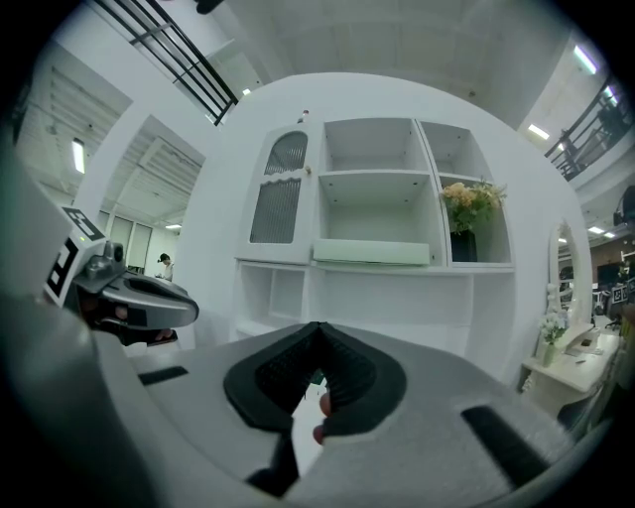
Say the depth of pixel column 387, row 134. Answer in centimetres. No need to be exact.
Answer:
57 centimetres
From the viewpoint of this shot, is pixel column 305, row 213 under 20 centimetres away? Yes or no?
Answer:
No
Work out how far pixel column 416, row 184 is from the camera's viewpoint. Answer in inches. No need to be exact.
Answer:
19 inches
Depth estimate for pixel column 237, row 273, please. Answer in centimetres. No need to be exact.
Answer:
52 centimetres
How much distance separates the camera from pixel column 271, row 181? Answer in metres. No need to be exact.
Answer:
0.54 metres
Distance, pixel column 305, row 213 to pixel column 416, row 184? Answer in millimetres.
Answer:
423 millimetres
